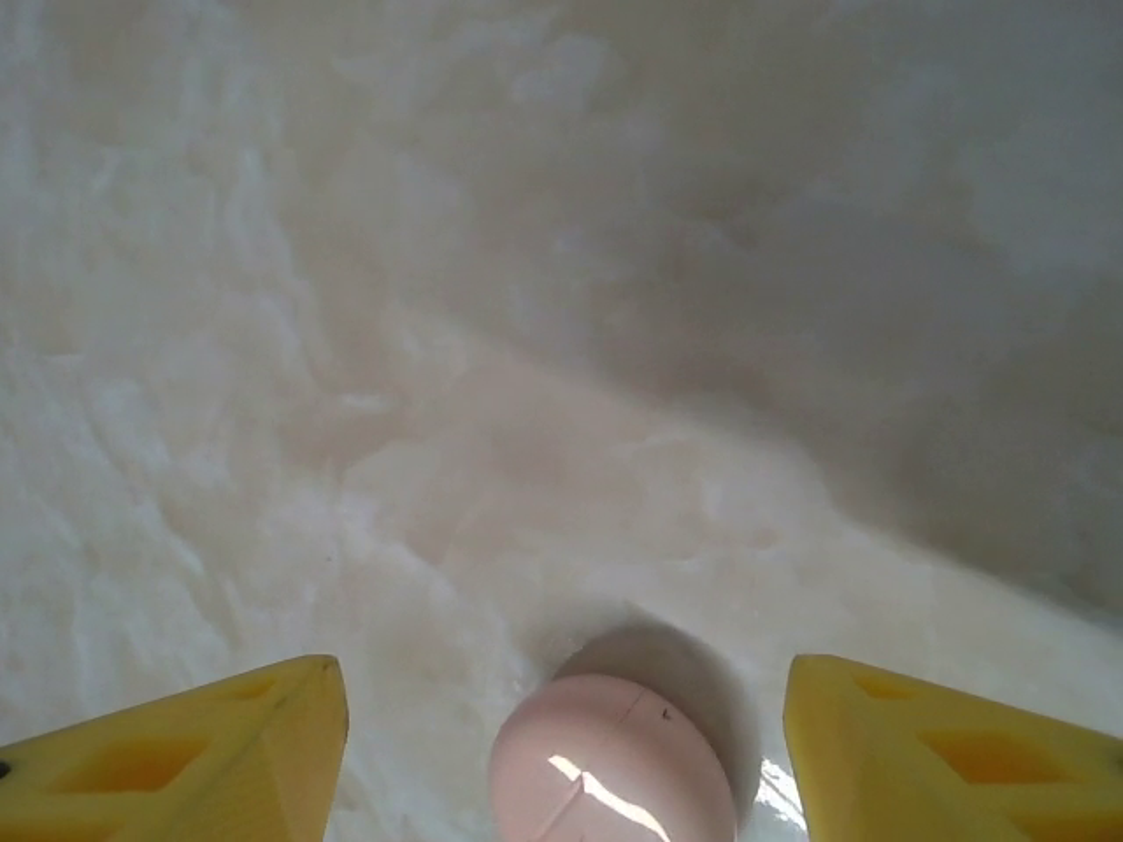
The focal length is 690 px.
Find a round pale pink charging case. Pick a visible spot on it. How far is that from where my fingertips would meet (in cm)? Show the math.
Where the fingertips would meet: pixel (566, 689), depth ~ 9.3 cm
Round pale pink charging case: pixel (599, 762), depth ~ 12.1 cm
Ahead = object depth - fingertip depth = 12.1 - 9.3 = 2.8 cm
Right of the fingertips ~ 0.6 cm
Down from the fingertips ~ 2.3 cm
Distance = sqrt(ahead**2 + right**2 + down**2) = sqrt(2.8**2 + 0.6**2 + 2.3**2) = 3.7 cm
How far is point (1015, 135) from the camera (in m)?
0.101
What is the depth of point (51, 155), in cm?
21.6
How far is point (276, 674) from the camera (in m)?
0.084
